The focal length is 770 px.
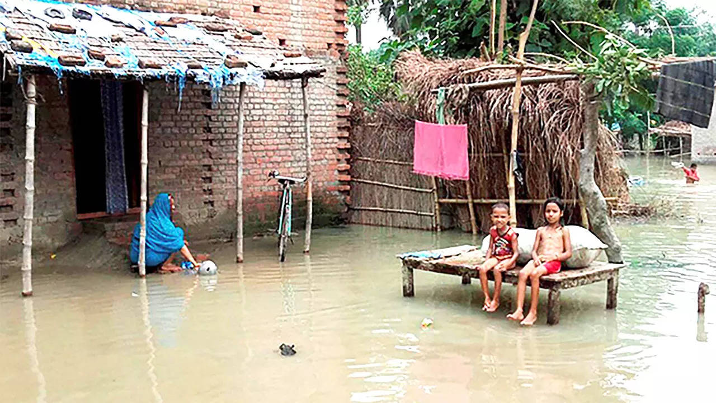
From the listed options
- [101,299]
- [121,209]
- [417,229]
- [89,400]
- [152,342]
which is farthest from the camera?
[417,229]

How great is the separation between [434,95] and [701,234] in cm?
476

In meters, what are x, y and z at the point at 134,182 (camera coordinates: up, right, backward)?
(0.28, -3.21, -11.02)

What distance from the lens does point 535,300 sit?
22.7 ft

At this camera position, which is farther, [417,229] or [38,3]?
[417,229]

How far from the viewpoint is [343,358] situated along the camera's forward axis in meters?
6.10

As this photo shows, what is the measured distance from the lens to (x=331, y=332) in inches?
270

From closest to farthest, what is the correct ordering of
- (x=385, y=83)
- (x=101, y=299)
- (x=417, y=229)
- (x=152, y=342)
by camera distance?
(x=152, y=342), (x=101, y=299), (x=417, y=229), (x=385, y=83)

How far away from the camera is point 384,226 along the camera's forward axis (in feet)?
43.3

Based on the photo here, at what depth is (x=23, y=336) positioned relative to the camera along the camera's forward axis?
6.77m

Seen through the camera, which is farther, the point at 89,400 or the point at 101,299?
the point at 101,299

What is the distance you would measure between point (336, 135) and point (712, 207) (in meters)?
7.89

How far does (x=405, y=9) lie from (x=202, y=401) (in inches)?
471

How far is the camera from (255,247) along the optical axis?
1136 centimetres

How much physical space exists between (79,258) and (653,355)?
7.18 m

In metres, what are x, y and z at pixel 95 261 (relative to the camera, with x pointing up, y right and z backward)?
(-0.78, -3.42, -9.98)

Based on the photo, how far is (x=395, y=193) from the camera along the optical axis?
13.1 meters

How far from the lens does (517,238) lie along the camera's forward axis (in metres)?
7.29

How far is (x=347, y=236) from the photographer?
1231cm

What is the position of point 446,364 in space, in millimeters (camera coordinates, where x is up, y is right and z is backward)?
(-1254, 677, -5891)

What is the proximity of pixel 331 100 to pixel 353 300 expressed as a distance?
5661 mm

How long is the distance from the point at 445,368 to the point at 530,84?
5483mm

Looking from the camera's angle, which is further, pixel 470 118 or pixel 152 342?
pixel 470 118
